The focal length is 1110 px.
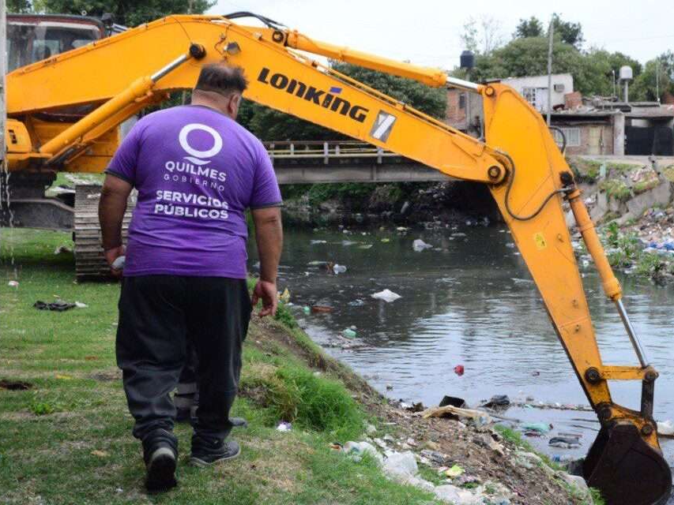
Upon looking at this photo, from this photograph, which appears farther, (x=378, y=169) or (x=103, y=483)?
(x=378, y=169)

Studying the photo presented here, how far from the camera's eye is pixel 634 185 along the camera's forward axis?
105 feet

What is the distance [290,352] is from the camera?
10387 mm

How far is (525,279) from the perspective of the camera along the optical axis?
73.4ft

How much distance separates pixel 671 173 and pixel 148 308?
28797mm

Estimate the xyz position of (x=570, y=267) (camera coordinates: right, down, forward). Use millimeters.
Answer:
(1730, 109, 8148)

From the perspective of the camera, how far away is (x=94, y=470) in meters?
4.98

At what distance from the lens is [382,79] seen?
47530 mm

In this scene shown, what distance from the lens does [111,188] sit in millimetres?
4984

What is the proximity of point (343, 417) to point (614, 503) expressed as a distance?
216 cm

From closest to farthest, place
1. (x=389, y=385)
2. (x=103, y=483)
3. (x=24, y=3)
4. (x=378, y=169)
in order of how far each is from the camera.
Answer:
(x=103, y=483) → (x=389, y=385) → (x=378, y=169) → (x=24, y=3)

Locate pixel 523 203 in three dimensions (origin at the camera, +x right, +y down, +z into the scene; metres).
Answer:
(1.43, -0.38, 8.42)

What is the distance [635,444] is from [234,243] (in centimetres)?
393

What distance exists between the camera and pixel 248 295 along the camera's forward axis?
5.10m

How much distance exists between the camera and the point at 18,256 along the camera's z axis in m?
15.9

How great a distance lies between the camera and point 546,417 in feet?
34.9

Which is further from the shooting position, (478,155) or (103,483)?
(478,155)

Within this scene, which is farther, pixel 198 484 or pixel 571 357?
pixel 571 357

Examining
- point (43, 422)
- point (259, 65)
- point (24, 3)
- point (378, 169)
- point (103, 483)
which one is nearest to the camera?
point (103, 483)

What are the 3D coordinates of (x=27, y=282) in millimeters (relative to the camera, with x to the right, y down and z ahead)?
(-3557, 350, 12979)

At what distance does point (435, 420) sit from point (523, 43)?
68.2 meters

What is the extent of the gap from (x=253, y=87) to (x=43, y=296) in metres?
3.53

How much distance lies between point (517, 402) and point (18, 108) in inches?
270
